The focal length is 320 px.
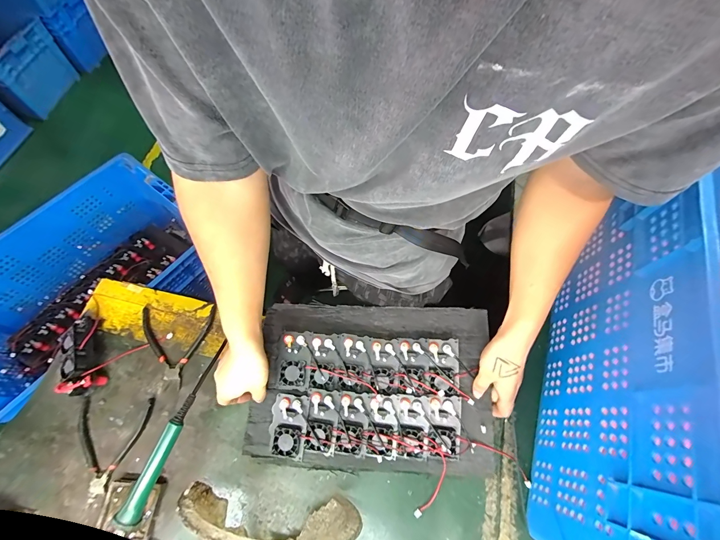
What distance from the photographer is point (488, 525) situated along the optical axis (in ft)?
1.54

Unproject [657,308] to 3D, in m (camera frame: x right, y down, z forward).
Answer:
(0.330, 0.043, 0.358)

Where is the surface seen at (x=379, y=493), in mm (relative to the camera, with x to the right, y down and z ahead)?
(30, 336, 487)

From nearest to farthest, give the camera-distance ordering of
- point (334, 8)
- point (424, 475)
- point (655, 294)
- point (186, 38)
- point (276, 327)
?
point (334, 8)
point (186, 38)
point (655, 294)
point (424, 475)
point (276, 327)

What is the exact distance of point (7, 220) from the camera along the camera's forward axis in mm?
1626

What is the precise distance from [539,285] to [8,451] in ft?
2.61

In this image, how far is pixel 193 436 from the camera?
506mm

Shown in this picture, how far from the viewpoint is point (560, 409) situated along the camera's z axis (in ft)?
1.55

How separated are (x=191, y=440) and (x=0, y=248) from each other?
2.423ft

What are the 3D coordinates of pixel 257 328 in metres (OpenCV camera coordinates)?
(-0.136, 0.078, 0.428)

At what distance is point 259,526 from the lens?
467mm

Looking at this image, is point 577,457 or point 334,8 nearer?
point 334,8

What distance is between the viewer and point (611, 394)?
38.5 centimetres

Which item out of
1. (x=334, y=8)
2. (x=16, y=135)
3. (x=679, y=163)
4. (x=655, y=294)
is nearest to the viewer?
(x=334, y=8)

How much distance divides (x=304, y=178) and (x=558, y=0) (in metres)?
0.26

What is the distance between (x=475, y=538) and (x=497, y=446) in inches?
4.99

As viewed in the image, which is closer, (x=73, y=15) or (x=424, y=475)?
(x=424, y=475)

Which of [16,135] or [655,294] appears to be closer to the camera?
[655,294]

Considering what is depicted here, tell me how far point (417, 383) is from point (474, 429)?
10.9 centimetres

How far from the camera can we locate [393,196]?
29.6 centimetres

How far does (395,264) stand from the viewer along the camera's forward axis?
0.47 metres

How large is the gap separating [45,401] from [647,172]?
828 millimetres

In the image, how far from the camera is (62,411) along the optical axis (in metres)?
0.52
